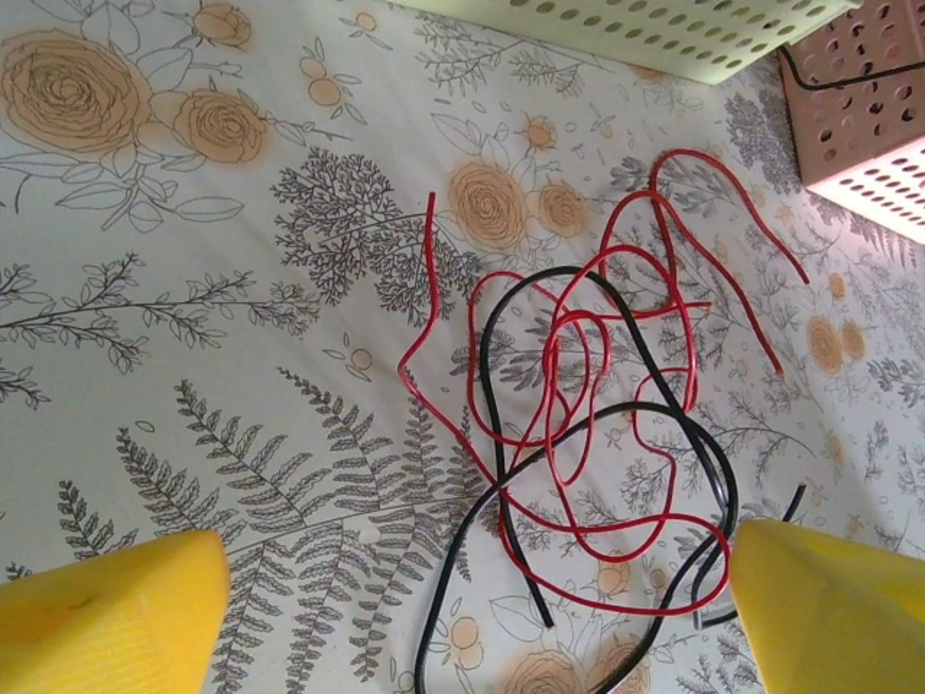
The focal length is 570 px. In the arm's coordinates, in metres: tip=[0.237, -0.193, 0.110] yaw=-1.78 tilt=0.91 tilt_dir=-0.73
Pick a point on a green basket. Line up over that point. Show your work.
Green basket: at (698, 39)
Spot straight below the gripper: (307, 540)
Error right in the image ≈ 0.178 m
Error up in the image ≈ 0.250 m
Image right, in the arm's axes = (cos(yaw), sin(yaw)) = (cos(-1.78), sin(-1.78)) = (-0.208, -0.978)
Image up, in the arm's axes = (-sin(yaw), cos(yaw)) = (0.978, -0.208)
Move = error right × image right + error up × image up = 0.178 × (-0.208, -0.978) + 0.250 × (0.978, -0.208) = (0.207, -0.226) m
Target = tip + move = (0.237, -0.193) + (0.207, -0.226) = (0.444, -0.419) m
Distance to move = √(0.207² + (-0.226)²) = 0.306 m
Lined up to begin with (within 0.02 m)? 0.306 ≥ 0.02, so no
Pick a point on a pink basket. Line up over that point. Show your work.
Pink basket: at (859, 136)
Spot straight below the gripper: (307, 540)
Error right in the image ≈ 0.324 m
Error up in the image ≈ 0.241 m
Image right, in the arm's axes = (cos(yaw), sin(yaw)) = (cos(-1.78), sin(-1.78)) = (-0.208, -0.978)
Image up, in the arm's axes = (-sin(yaw), cos(yaw)) = (0.978, -0.208)
Move = error right × image right + error up × image up = 0.324 × (-0.208, -0.978) + 0.241 × (0.978, -0.208) = (0.168, -0.367) m
Target = tip + move = (0.237, -0.193) + (0.168, -0.367) = (0.405, -0.560) m
Distance to move = √(0.168² + (-0.367)²) = 0.404 m
Lined up to begin with (within 0.02 m)? 0.404 ≥ 0.02, so no
